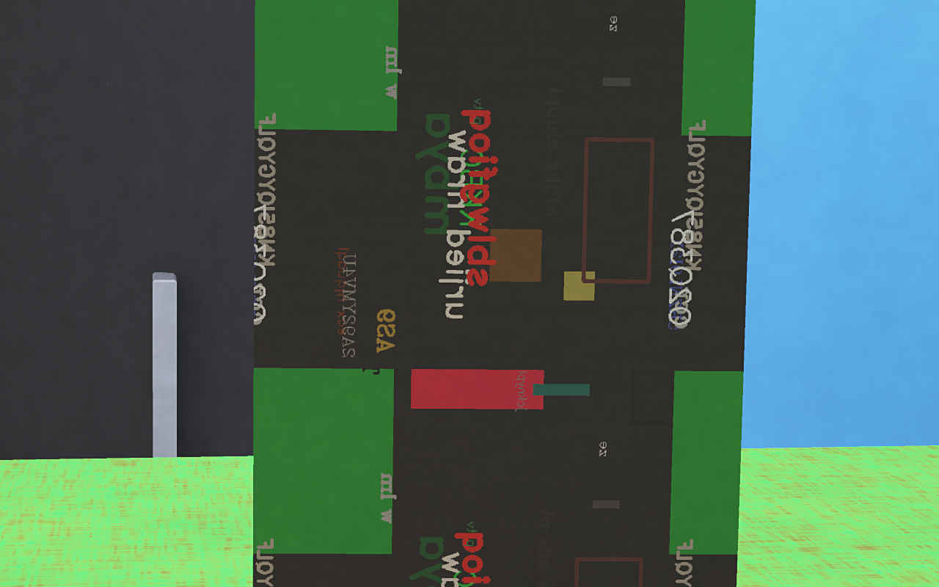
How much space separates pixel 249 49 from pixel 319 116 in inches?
124.98

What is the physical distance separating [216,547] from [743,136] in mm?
269

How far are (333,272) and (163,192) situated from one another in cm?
330.2

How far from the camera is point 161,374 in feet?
11.529

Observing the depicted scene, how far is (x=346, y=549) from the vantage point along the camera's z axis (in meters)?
0.364

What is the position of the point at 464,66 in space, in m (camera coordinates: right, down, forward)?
(-0.001, -0.042, 0.355)

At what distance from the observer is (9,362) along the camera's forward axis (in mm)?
3846

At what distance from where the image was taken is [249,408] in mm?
3553

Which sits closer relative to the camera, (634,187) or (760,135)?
(634,187)

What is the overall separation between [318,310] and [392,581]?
53 millimetres

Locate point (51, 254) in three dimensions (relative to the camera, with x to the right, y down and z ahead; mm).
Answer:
(-813, -76, 3764)

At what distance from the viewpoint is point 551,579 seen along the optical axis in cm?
36.7

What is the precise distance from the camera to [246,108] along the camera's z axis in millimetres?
3496

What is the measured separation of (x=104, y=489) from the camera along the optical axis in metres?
0.648

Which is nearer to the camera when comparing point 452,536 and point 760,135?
point 452,536

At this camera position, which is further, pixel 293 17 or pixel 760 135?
pixel 760 135

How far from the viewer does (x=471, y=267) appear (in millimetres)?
359

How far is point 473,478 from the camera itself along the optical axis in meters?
0.363

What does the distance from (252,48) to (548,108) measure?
124.89 inches

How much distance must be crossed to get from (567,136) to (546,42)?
0.018 metres

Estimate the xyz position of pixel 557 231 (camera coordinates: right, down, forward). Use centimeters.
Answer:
(1.6, -1.2, 35.9)
